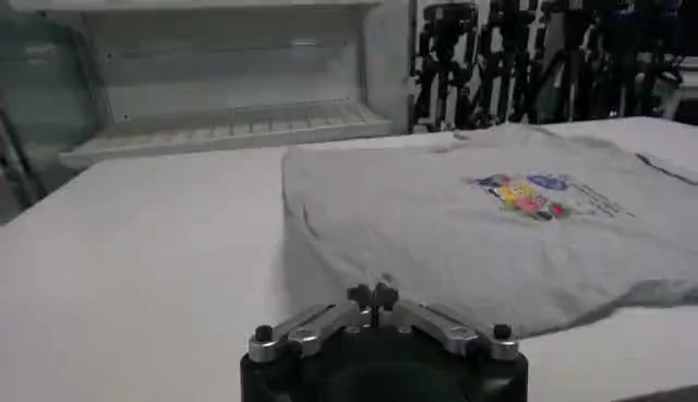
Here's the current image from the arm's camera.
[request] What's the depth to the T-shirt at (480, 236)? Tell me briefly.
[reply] 38.5 cm from the camera.
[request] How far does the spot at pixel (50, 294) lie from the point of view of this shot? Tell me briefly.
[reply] 32.6 cm, roughly.
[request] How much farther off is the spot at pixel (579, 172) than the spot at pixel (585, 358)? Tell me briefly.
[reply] That's about 29.6 cm.
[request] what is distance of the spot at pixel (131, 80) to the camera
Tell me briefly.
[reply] 121.2 cm.
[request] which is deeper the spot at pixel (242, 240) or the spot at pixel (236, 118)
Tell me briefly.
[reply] The more distant is the spot at pixel (236, 118).
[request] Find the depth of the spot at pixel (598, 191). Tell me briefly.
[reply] About 47.7 cm from the camera.
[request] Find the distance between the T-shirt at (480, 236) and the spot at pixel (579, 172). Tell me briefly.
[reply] They're about 27.5 cm apart.
